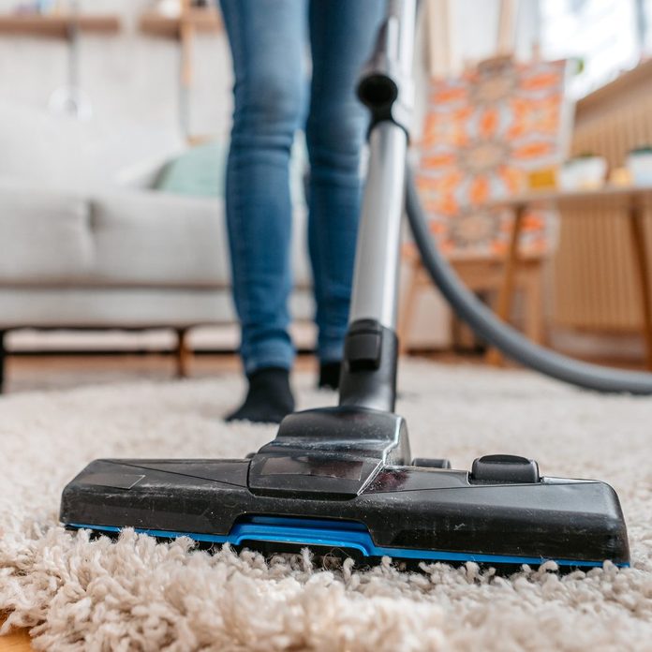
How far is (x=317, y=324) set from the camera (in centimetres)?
116

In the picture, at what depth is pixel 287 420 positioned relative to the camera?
425 millimetres

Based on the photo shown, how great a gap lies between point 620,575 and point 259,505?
0.17m

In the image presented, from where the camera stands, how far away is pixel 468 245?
228 centimetres

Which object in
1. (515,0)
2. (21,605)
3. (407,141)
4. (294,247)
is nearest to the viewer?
(21,605)

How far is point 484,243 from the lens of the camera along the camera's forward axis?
2.25 metres

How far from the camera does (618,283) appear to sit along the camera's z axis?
90.1 inches

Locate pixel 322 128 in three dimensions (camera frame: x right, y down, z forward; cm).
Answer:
(0, -30, 101)

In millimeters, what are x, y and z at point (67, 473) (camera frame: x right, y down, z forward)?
(-210, 120, 546)

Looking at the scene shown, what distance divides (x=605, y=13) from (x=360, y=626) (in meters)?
2.97

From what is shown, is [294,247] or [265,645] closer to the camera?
[265,645]

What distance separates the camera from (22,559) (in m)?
0.35

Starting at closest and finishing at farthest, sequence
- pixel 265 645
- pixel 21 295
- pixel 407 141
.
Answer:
pixel 265 645 < pixel 407 141 < pixel 21 295

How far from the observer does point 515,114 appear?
2240mm

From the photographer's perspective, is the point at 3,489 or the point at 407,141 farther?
the point at 407,141

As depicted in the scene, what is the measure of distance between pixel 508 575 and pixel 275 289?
602 millimetres

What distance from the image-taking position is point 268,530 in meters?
0.34

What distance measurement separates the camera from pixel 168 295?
151 cm

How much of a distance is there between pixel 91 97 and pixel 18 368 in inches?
68.1

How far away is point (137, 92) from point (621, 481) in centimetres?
333

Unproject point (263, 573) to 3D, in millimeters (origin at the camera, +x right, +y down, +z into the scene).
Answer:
(-31, 121, 329)

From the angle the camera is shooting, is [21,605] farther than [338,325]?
No

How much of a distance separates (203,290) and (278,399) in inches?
30.5
